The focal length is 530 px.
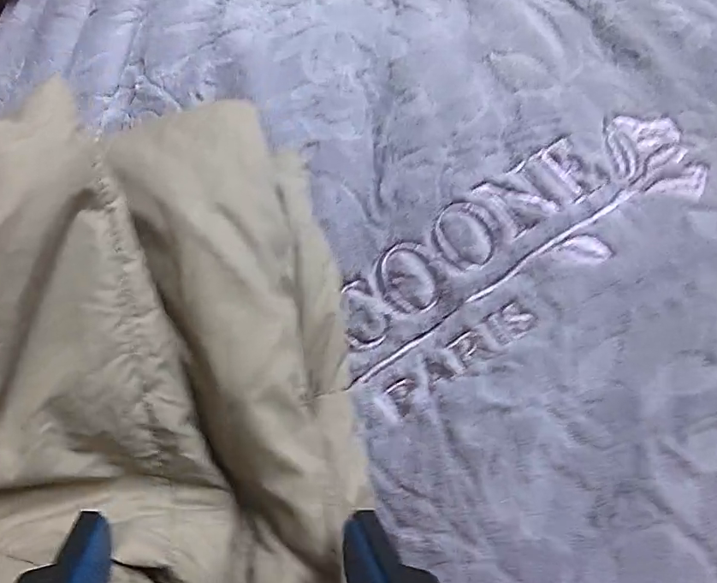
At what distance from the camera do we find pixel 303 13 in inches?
9.73

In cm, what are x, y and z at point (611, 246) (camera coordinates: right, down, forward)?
(9.1, -1.9, 17.0)

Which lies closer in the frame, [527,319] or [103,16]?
[527,319]

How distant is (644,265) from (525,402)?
65mm

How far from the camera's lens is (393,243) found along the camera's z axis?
0.195 meters

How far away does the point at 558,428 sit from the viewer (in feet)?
0.512

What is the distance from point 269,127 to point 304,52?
4.7cm

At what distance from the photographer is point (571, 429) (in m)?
0.155

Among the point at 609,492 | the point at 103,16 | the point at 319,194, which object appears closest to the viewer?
the point at 609,492

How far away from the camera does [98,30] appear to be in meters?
0.309

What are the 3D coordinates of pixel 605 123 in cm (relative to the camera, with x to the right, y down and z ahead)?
(10.1, -6.9, 18.5)

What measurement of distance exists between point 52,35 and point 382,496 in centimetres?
41.9

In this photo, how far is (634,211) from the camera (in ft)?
0.561

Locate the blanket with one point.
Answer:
(623, 63)

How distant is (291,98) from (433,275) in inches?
4.24

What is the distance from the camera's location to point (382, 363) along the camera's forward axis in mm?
180

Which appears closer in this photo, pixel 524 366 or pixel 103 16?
pixel 524 366

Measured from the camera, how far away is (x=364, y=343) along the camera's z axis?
0.185 meters
